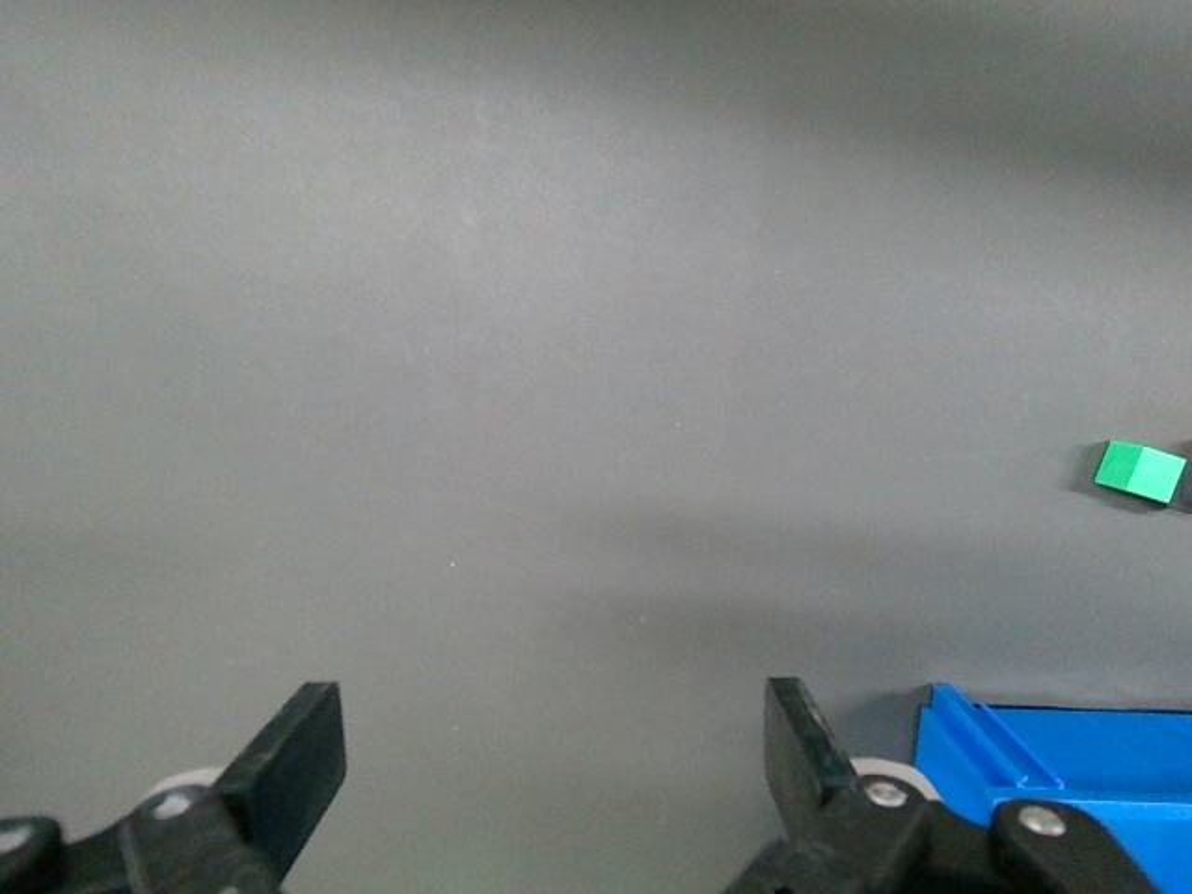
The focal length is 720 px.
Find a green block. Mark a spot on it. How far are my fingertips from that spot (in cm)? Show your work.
Where the fingertips would meet: at (556, 727), depth ≈ 16.4 cm
Green block: at (1140, 470), depth ≈ 54.2 cm
Ahead = object depth − fingertip depth = 54.2 − 16.4 = 37.8 cm
Right of the fingertips ≈ 41.9 cm
Down from the fingertips ≈ -5.1 cm
Total distance = √(ahead² + right² + down²) = √(37.8² + 41.9² + (-5.1)²) = 56.7 cm
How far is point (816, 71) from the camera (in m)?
0.518
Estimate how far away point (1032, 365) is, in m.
0.552
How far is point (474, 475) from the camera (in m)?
0.568
